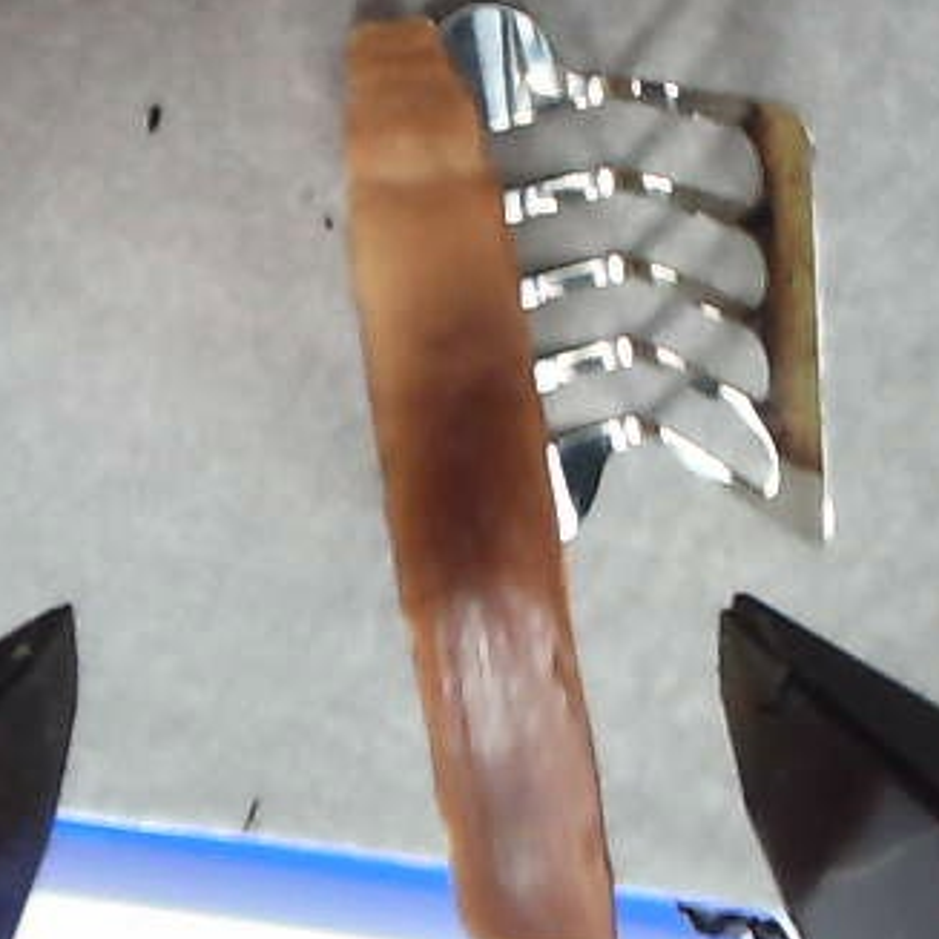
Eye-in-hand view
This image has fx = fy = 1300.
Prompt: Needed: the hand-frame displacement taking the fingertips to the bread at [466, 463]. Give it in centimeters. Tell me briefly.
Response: Go 0.6 cm right, 1.6 cm up and 1.7 cm forward.

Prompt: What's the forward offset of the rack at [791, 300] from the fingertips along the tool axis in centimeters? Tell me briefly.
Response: About 12.4 cm, forward only.

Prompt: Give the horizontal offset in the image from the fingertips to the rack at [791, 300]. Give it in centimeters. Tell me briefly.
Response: Probably 7.0 cm right.

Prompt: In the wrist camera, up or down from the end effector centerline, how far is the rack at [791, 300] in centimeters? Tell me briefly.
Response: Moving 0.1 cm up aligns it.

